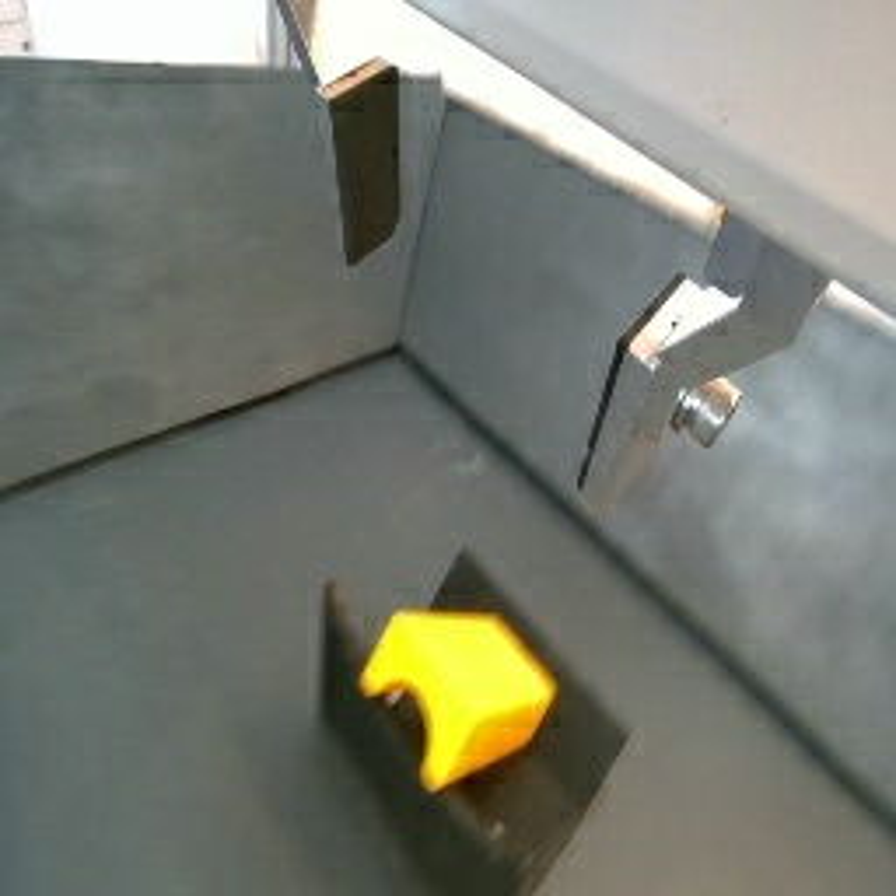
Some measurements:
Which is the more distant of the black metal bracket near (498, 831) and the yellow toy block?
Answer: black metal bracket
